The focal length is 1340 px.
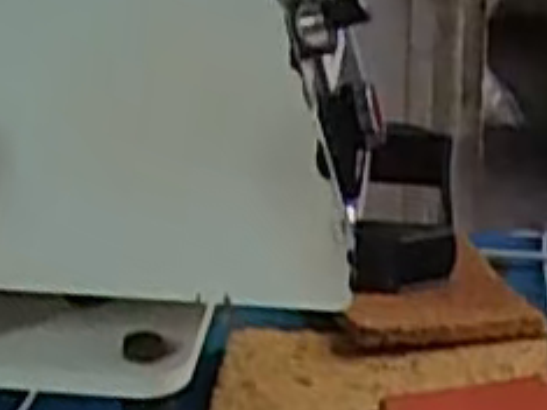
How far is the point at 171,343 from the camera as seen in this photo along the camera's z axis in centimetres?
55.2

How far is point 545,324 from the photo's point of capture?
2.215ft

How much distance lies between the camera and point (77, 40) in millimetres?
472

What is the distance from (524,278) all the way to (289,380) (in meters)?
0.180

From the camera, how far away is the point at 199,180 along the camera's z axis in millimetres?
501

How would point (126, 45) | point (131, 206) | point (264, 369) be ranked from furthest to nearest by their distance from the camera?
point (264, 369)
point (131, 206)
point (126, 45)

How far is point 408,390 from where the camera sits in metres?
0.644

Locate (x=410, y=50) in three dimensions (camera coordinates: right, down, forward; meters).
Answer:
(0.173, -0.195, 1.710)

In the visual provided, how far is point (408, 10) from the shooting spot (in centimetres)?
170.7

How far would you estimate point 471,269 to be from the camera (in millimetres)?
746

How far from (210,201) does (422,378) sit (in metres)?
0.191

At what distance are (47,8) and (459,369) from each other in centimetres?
29.3

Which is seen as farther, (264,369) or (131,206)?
(264,369)

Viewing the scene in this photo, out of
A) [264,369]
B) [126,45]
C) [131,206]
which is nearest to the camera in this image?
[126,45]

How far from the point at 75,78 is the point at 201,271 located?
3.67 inches

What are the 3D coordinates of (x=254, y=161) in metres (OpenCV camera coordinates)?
(-0.007, -0.016, 0.497)

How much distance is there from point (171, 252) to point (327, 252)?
0.061 meters

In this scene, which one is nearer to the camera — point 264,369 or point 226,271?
point 226,271

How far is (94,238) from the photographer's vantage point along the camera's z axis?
0.528m

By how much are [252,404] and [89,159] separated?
16.8 cm

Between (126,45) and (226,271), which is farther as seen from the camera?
(226,271)

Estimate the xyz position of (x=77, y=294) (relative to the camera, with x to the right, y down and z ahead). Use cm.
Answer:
(-8.0, 3.7, 54.3)

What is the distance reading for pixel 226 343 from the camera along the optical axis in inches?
26.44
